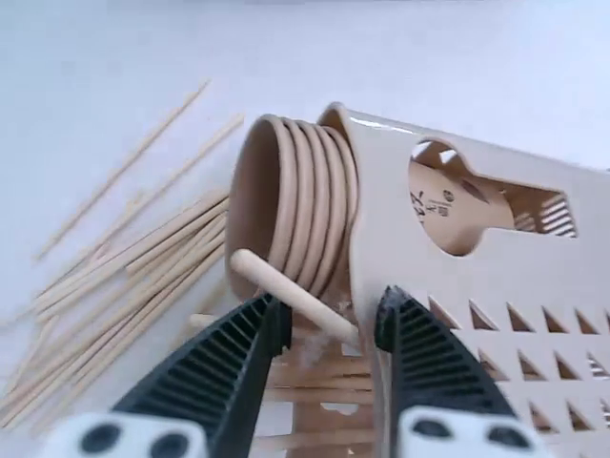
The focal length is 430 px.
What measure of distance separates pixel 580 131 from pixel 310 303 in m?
0.26

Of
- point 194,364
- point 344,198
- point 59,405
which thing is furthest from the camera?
point 59,405

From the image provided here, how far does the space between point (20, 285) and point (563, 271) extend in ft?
1.21

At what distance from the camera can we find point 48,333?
1.026 feet

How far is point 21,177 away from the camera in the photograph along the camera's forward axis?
0.38 metres

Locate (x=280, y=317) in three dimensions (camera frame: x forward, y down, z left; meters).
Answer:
(0.128, 0.028, 0.006)

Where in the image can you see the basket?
(457, 286)

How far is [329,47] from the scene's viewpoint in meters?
0.36

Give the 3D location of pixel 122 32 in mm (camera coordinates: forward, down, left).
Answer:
(410, -179, 167)

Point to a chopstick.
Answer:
(285, 286)

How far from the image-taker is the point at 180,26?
1.300ft

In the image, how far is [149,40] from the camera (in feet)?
1.31

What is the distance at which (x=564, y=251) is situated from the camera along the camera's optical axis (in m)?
0.18

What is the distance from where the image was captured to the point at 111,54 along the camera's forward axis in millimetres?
407

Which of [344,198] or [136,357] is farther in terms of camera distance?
[136,357]

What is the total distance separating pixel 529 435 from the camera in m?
0.07

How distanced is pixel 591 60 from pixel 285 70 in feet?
0.74

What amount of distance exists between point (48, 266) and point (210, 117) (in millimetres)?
176
